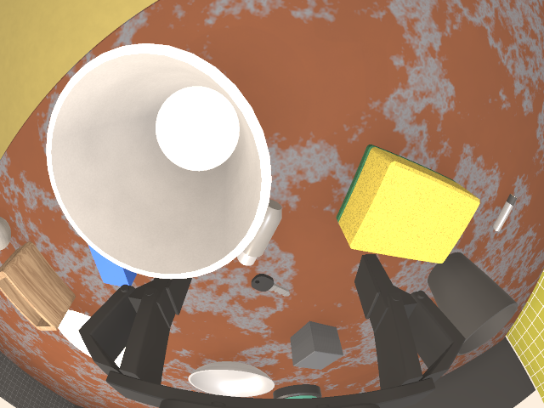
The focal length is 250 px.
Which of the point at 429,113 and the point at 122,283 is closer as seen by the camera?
the point at 429,113

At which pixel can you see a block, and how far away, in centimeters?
(315,346), 21.9 centimeters

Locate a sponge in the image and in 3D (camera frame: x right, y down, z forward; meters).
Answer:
[404, 208], at (0.082, 0.003, 0.139)

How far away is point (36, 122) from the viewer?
0.131 meters

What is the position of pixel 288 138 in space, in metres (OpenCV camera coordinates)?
(0.011, -0.042, 0.155)

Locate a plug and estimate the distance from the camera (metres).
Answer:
[262,235], 0.166 metres

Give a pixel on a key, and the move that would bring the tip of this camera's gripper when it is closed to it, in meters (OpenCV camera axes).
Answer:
[268,285], offset (-0.004, 0.034, 0.070)

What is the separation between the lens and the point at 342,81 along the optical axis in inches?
5.40

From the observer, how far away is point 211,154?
0.501ft

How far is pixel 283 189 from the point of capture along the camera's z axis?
171 mm

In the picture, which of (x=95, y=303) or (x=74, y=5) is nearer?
(x=95, y=303)

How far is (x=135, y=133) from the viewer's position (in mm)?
121

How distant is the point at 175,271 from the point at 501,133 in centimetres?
27.3

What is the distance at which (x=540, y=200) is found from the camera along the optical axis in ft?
0.629

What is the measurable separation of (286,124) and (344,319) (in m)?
0.220

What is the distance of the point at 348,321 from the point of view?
0.837 feet

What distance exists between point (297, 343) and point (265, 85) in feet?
0.832

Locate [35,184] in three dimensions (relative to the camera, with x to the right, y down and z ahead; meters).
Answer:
(-0.221, -0.019, 0.156)

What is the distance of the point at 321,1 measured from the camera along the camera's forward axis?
0.367 ft

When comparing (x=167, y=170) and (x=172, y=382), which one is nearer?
(x=167, y=170)

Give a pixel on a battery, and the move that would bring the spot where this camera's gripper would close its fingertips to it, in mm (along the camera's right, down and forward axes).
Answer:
(504, 212), offset (254, -29, 45)

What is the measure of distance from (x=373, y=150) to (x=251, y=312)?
7.51 inches

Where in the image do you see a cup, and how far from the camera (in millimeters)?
(159, 161), 143 millimeters
